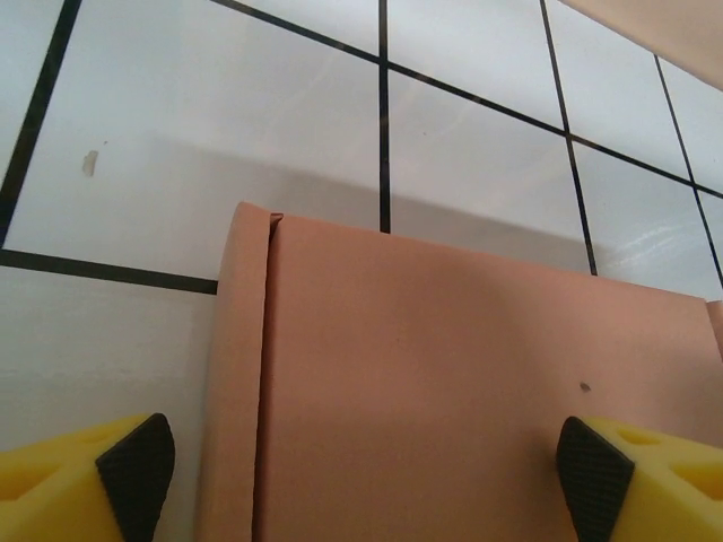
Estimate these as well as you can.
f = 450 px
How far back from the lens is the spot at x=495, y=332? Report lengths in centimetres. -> Roughly 9.9 centimetres
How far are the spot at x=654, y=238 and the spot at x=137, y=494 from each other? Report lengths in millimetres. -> Roughly 235 millimetres
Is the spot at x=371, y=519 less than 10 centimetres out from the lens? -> Yep
